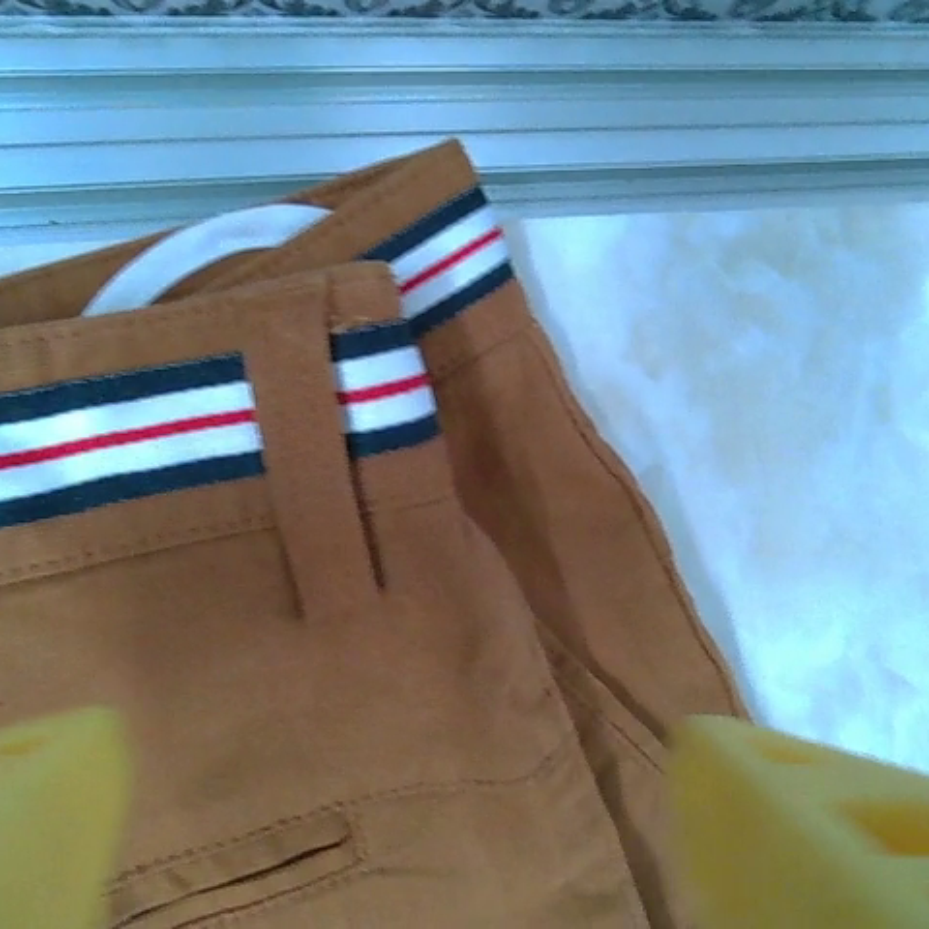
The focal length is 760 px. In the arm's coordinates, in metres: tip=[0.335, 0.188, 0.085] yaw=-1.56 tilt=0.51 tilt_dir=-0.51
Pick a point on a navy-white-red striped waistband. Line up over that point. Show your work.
Navy-white-red striped waistband: at (22, 455)
Going straight down, the gripper lands at: (320, 640)
Error right in the picture ≈ -0.054 m
Error up in the picture ≈ 0.037 m
Picture right, in the arm's axes = (cos(yaw), sin(yaw)) = (cos(-1.56), sin(-1.56)) = (0.011, -1.000)
Picture up, in the arm's axes = (-sin(yaw), cos(yaw)) = (1.000, 0.011)
Move = error right × picture right + error up × picture up = -0.054 × (0.011, -1.000) + 0.037 × (1.000, 0.011) = (0.036, 0.054) m
New position = tip + move = (0.335, 0.188) + (0.036, 0.054) = (0.371, 0.242) m
Length of the move = √(0.036² + 0.054²) = 0.065 m
Already lined up (within 0.02 m)? 0.065 ≥ 0.02, so no
